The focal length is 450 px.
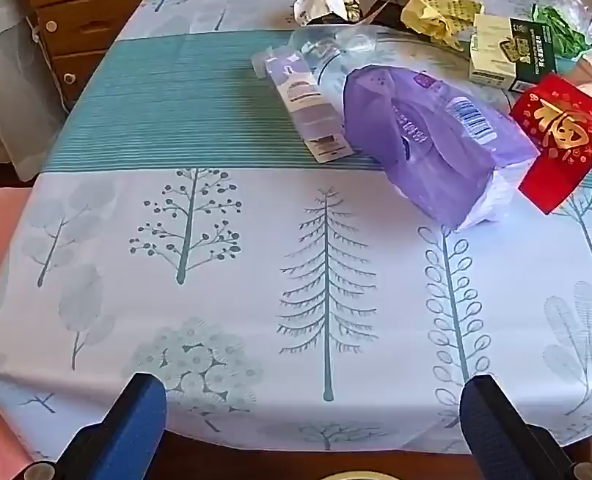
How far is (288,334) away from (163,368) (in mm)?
83

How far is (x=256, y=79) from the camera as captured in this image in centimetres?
43.4

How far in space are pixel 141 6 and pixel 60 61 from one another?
2.089 ft

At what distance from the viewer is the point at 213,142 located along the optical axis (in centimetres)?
38.3

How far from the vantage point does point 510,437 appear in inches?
3.33

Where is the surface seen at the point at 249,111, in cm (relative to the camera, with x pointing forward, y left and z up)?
(40.4, 4.3, 11.9)

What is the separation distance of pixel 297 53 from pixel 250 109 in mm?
73

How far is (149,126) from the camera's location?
1.315ft

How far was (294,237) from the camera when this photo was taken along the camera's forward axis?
12.60 inches

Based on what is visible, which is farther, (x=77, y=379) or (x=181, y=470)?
(x=181, y=470)

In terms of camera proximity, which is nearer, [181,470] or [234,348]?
[234,348]

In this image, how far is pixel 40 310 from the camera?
29.4cm

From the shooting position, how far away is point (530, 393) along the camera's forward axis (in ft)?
0.806

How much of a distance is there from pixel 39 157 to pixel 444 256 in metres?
1.272

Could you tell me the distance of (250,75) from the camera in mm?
440

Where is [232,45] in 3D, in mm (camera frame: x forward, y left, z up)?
(477, 72, 221)

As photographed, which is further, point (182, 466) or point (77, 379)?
point (182, 466)
